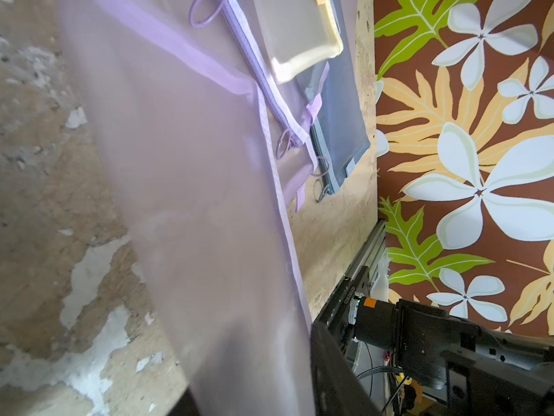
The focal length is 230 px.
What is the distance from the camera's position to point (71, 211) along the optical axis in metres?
0.091

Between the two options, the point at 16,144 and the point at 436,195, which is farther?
the point at 436,195

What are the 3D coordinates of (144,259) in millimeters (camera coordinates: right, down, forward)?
(-66, 24, 115)

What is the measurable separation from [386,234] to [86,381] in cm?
64.6

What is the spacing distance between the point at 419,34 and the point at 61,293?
2.160 feet

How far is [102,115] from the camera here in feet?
0.322

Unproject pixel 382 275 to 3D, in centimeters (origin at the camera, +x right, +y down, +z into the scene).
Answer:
(25.8, 15.5, 58.0)

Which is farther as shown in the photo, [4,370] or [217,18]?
[217,18]

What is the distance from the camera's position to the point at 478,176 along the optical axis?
1.601ft

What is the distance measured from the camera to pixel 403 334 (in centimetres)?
31.4

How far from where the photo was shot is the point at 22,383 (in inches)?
3.25

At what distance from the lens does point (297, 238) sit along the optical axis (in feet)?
0.797

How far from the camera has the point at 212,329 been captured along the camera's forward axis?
0.153 metres

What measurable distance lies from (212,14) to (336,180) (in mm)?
204

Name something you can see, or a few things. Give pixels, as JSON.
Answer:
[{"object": "pencil pouch", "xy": [194, 216]}]

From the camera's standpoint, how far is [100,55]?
0.316 ft

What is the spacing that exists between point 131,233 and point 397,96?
0.600 m

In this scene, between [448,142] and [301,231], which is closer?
[301,231]
